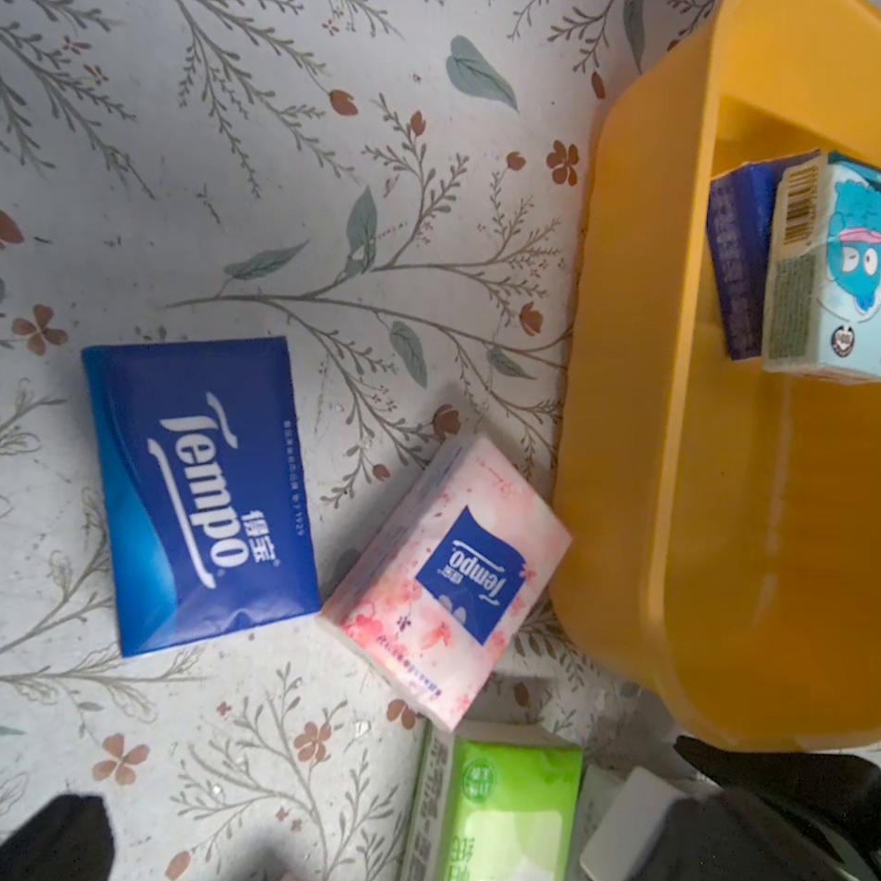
(1) In the frame, is the dark blue Tempo packet near column 197, row 433 to the right or to the left of the pink packet near column 439, row 592?
Solution: left
(2) With the gripper camera view in mind, would the dark blue Tempo packet near column 197, row 433 be narrower than 2.1 cm? (yes/no)
Solution: no
(3) Toward the pink packet near column 439, row 592 in the image: is the dark blue Tempo packet near column 197, row 433 moved up or down?
Solution: down
